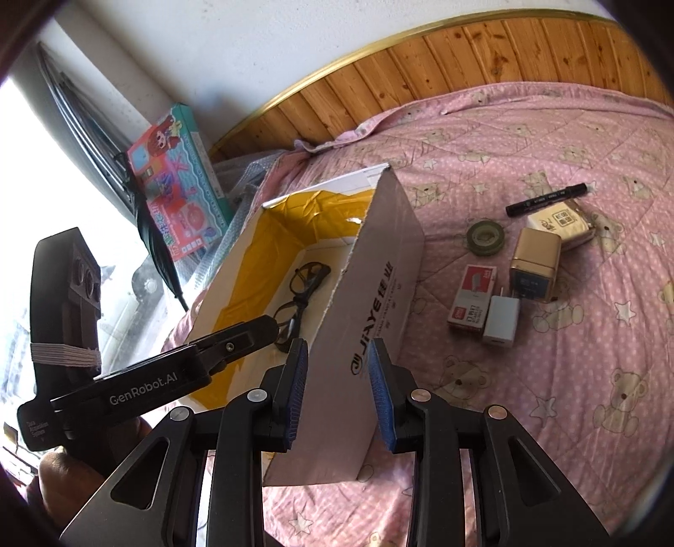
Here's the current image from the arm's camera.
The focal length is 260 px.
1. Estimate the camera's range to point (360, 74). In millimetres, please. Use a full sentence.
Relative to the camera, point (360, 74) sits at a depth of 475 mm.
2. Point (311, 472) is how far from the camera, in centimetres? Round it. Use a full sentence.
In this image, the depth of point (311, 472) is roughly 15 cm.
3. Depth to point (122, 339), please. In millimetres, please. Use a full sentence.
Point (122, 339) sits 3255 mm from the camera.
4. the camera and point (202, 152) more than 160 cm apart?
no
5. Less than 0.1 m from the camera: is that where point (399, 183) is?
no
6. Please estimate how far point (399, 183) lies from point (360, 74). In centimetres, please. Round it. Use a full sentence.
In the real scene, point (399, 183) and point (360, 74) are separated by 44 cm, point to point.
